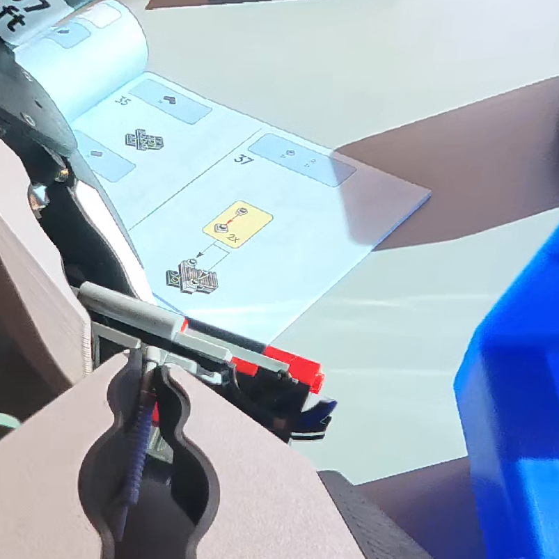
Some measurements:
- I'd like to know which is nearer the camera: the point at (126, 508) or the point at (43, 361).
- It looks like the point at (43, 361) is nearer.
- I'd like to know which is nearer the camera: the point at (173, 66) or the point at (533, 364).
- It looks like the point at (533, 364) is nearer.
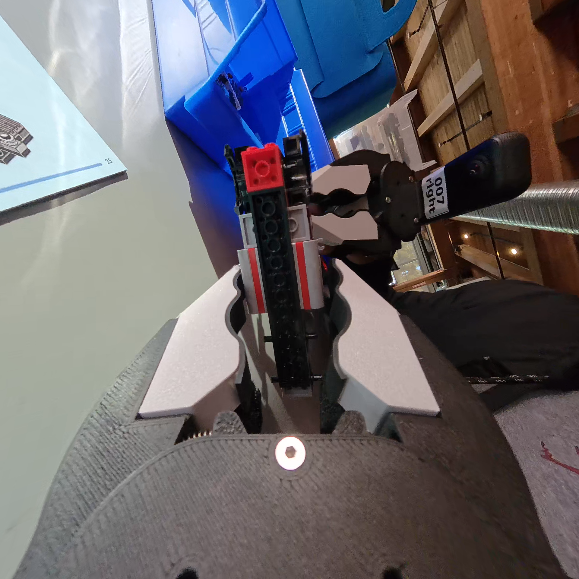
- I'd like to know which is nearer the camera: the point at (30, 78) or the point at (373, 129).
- It looks like the point at (30, 78) is nearer.
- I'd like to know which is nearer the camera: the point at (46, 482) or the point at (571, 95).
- It looks like the point at (46, 482) is nearer.
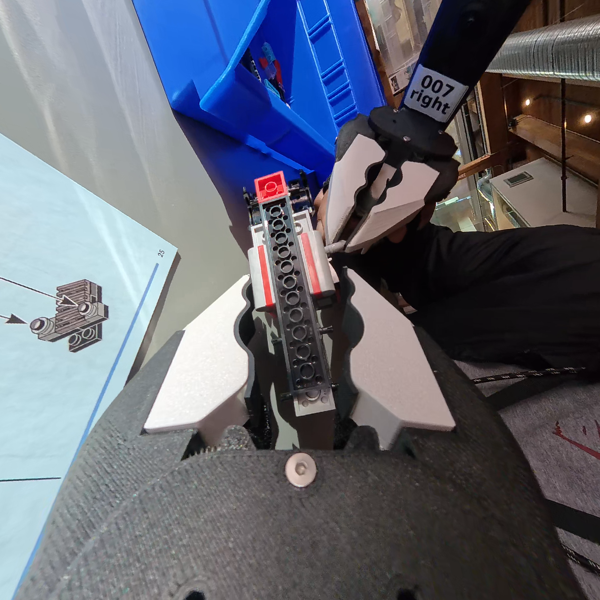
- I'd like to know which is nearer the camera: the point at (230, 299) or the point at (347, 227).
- It looks like the point at (230, 299) is nearer.
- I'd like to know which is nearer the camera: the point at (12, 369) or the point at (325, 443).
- It looks like the point at (12, 369) is nearer.
